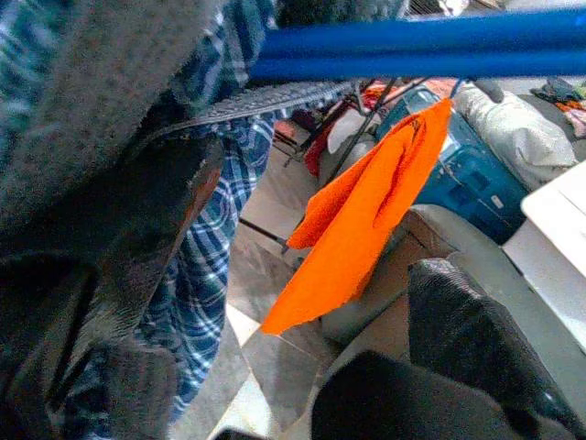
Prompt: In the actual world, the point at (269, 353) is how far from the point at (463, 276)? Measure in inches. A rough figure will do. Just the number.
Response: 34

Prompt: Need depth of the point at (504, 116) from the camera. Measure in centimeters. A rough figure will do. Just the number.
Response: 91

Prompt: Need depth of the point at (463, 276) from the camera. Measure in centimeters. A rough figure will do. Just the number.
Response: 9

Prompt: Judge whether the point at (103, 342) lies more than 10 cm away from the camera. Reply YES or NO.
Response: NO

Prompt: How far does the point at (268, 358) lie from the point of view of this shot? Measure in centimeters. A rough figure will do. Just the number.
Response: 87

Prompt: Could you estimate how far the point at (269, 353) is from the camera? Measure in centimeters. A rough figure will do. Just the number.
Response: 88

